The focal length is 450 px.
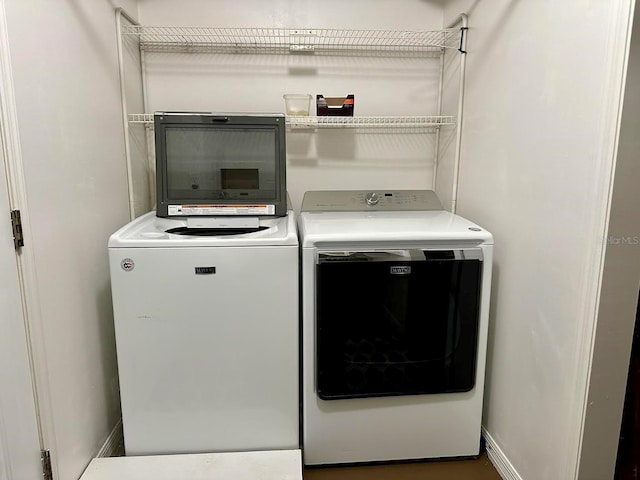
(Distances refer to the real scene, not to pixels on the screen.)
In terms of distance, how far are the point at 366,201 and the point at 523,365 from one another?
1070 mm

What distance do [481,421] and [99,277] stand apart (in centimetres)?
181

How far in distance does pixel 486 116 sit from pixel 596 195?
0.83m

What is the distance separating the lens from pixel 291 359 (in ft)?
6.07

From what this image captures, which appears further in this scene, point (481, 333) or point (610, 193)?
point (481, 333)

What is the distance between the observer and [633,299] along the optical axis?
1322 millimetres

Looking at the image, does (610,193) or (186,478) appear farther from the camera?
(186,478)

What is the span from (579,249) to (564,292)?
16cm

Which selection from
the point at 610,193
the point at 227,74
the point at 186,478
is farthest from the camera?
the point at 227,74

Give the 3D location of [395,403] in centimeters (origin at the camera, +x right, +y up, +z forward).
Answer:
(32, -69, 189)

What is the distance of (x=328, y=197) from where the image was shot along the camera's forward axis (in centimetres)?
237

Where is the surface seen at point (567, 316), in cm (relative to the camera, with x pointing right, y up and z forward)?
(80, -25, 144)

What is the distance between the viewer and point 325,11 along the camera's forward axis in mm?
2445

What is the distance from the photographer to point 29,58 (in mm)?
1390

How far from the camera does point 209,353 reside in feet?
5.90

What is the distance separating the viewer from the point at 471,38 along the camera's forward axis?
7.06 feet

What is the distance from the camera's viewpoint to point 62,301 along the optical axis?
158 centimetres

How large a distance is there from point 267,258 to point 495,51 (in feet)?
4.28

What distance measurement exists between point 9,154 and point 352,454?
169cm

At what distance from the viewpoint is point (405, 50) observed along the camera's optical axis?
99.5 inches

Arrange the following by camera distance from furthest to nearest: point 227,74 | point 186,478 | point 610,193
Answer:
point 227,74 → point 186,478 → point 610,193

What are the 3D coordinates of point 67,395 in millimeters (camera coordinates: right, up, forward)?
(-907, -558, 1605)

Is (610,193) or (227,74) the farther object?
(227,74)
